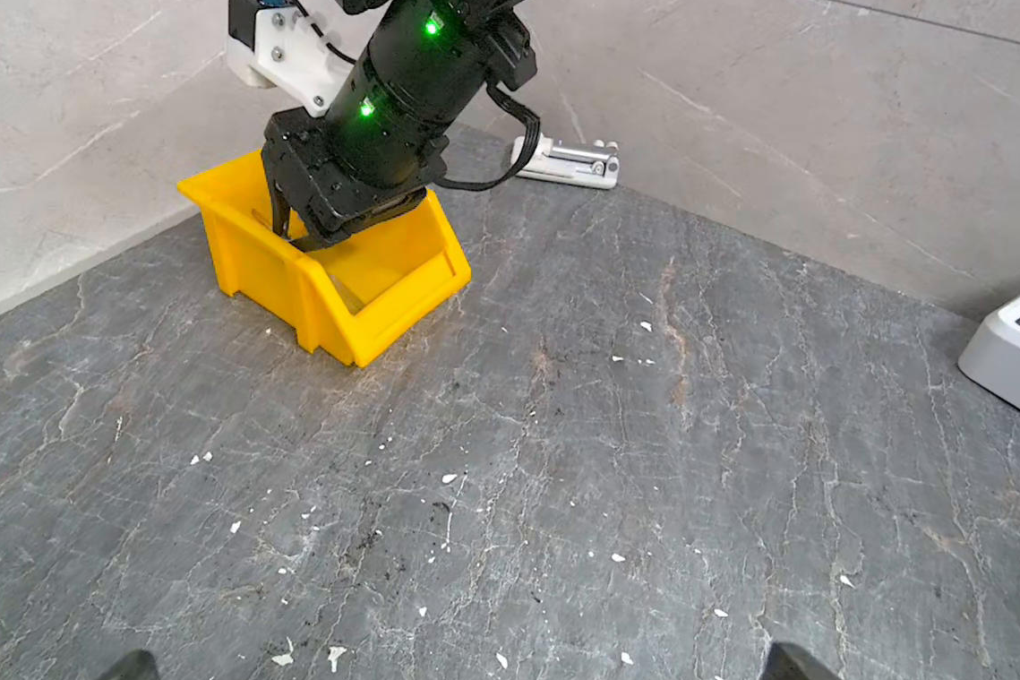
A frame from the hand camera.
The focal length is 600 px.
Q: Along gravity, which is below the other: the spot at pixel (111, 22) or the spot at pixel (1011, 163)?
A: the spot at pixel (1011, 163)
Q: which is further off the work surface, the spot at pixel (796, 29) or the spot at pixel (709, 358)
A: the spot at pixel (796, 29)
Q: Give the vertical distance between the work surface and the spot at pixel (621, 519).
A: approximately 0.0 centimetres
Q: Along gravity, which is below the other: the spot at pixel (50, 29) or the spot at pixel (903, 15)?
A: the spot at pixel (50, 29)
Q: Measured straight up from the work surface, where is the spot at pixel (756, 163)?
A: approximately 4.6 centimetres
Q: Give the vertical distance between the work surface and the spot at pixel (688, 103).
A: approximately 8.3 centimetres
